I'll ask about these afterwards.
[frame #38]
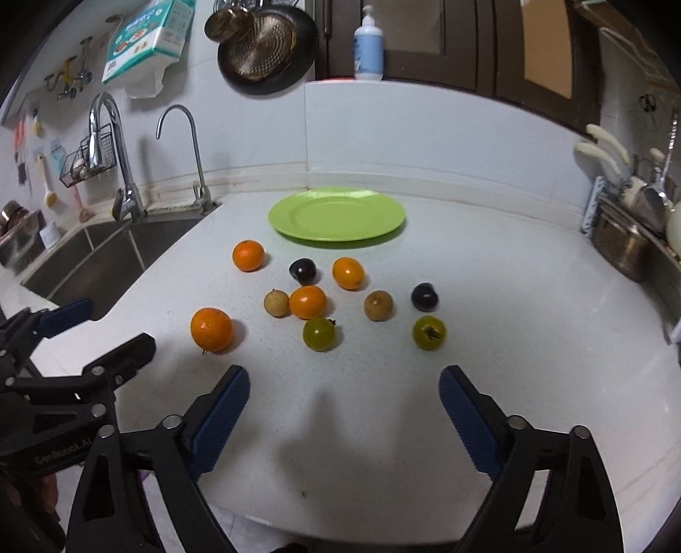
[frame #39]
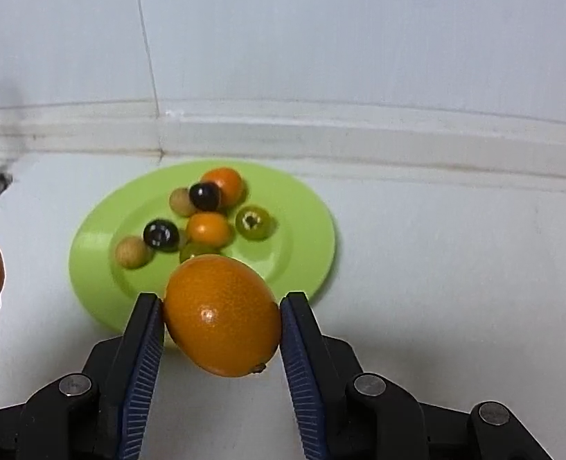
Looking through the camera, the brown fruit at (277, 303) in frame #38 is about 9 inches away.
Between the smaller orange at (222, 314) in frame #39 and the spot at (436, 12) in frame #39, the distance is 15 inches.
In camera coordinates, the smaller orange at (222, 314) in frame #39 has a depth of 4 inches.
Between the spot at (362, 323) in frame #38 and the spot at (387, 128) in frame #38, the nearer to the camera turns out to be the spot at (362, 323) in frame #38.
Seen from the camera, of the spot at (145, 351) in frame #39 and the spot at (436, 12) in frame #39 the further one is the spot at (436, 12) in frame #39.
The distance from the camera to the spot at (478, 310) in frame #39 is 12 inches.
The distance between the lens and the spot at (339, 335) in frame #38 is 9 inches.
